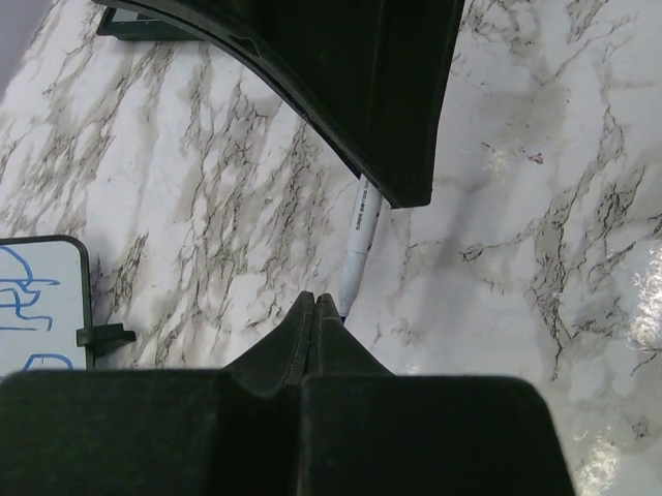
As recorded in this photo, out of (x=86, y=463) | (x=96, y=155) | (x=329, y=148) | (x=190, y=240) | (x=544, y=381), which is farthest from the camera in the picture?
(x=96, y=155)

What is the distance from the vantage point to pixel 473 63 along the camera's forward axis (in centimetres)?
27.1

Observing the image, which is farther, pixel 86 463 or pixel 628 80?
pixel 628 80

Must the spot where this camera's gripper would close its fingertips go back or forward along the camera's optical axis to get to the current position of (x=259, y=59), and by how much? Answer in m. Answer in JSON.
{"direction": "back", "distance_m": 0.036}

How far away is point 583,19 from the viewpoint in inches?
9.87

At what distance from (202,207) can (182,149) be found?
6.4 centimetres

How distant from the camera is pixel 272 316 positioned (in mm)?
281

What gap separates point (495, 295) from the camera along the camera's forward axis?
23.2cm

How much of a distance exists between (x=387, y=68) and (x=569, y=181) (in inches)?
6.34

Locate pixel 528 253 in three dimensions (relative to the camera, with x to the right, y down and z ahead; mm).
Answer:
(111, 0, 231)

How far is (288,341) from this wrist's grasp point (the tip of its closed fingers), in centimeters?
5.3

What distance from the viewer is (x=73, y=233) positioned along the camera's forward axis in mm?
379

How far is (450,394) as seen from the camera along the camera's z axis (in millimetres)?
32

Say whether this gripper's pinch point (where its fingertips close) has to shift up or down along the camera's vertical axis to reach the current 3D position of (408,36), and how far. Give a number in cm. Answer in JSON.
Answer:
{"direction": "up", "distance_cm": 8.5}

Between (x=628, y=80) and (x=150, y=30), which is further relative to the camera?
(x=150, y=30)

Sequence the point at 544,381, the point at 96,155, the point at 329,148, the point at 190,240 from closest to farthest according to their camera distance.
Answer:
the point at 544,381, the point at 329,148, the point at 190,240, the point at 96,155

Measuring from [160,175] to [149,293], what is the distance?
10.6 cm

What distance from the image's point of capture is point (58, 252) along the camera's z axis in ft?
1.065

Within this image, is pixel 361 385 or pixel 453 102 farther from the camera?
pixel 453 102

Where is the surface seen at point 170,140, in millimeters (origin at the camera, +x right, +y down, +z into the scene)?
(-147, -101, 361)

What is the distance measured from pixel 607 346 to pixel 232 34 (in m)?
0.223

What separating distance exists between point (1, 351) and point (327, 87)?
0.307 m

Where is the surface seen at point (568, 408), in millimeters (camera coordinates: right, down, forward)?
(121, 80, 206)

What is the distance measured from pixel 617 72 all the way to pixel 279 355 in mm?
265

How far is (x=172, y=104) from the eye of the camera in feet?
1.218

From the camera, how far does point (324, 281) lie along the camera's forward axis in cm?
27.3

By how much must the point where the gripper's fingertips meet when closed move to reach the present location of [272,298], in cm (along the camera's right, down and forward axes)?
(-3.7, 1.3, 13.5)
